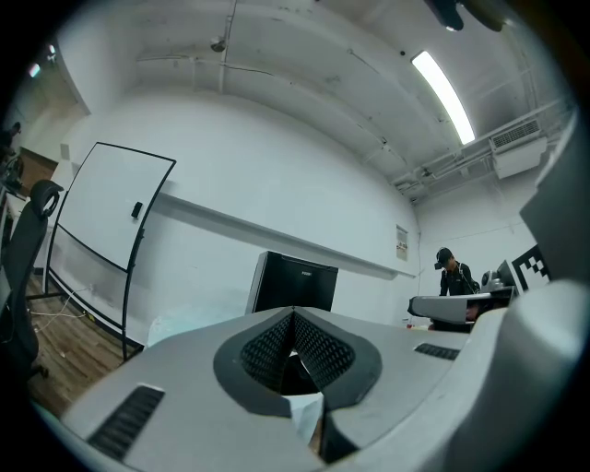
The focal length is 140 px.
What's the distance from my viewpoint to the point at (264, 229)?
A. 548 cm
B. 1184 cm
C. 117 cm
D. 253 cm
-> C.
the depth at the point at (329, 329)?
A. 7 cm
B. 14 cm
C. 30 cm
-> A.
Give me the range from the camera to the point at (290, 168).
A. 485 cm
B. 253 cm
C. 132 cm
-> C.
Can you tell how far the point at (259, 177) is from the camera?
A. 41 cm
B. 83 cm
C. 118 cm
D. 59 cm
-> C.
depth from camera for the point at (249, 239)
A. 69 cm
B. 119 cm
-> B.
